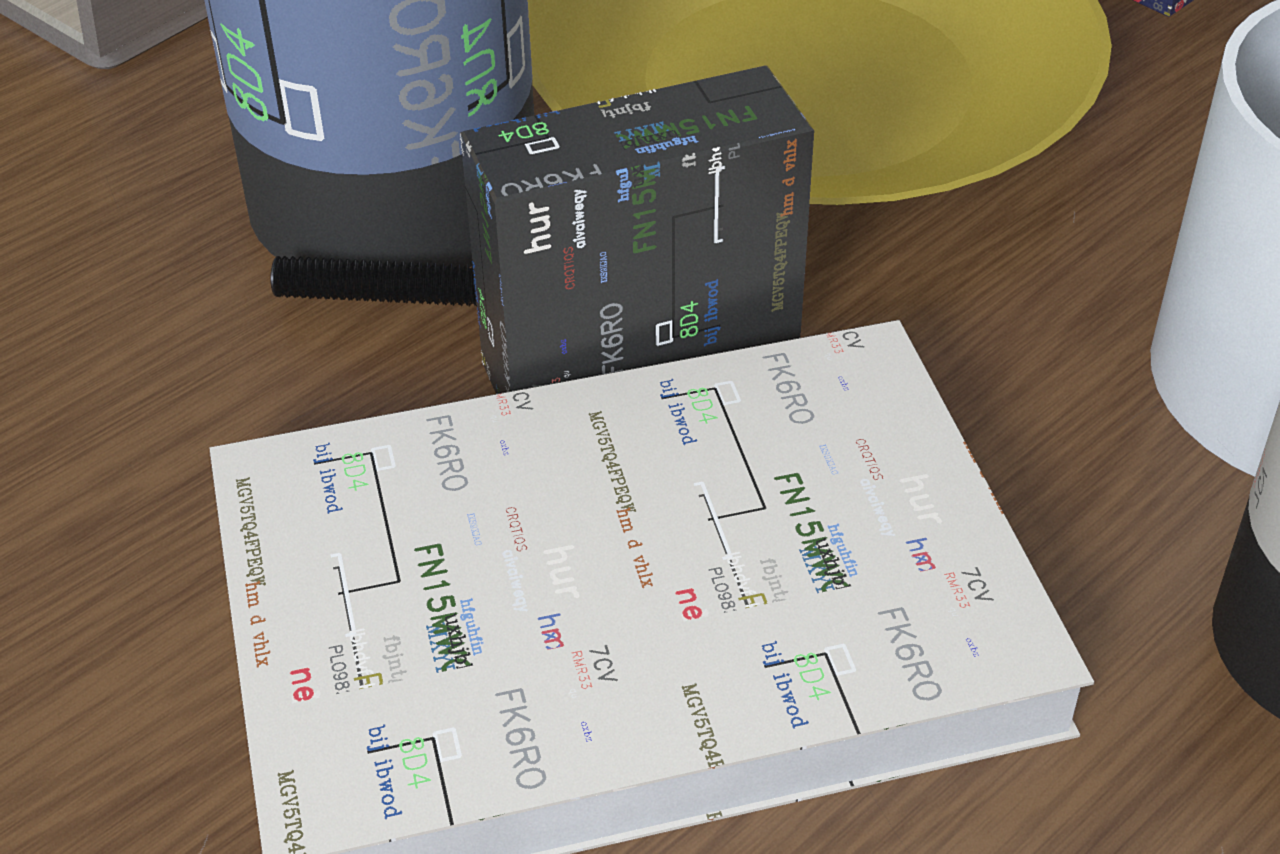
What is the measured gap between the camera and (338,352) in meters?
0.511

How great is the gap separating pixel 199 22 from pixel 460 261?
164 mm

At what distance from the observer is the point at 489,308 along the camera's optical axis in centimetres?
47.3

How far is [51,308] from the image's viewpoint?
52.5 cm

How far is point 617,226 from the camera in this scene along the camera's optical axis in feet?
1.474

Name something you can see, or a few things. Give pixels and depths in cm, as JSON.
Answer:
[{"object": "box", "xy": [639, 229], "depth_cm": 45.2}]

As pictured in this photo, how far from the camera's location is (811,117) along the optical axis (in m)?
0.579

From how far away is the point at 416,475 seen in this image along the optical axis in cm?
44.9

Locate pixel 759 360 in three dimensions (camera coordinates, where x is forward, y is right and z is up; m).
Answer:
(0.476, 0.031, 0.017)

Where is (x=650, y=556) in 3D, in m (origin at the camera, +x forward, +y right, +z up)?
(0.429, 0.002, -0.030)

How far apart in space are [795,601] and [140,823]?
0.500 feet

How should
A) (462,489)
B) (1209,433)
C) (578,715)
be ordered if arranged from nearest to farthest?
(578,715)
(462,489)
(1209,433)

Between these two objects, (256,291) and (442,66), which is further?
(256,291)

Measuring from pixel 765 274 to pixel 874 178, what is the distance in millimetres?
89

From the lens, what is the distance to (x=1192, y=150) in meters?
0.571

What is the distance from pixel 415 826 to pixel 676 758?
0.056 metres

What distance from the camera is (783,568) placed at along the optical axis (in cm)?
42.6

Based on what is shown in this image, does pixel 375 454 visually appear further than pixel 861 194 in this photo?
No
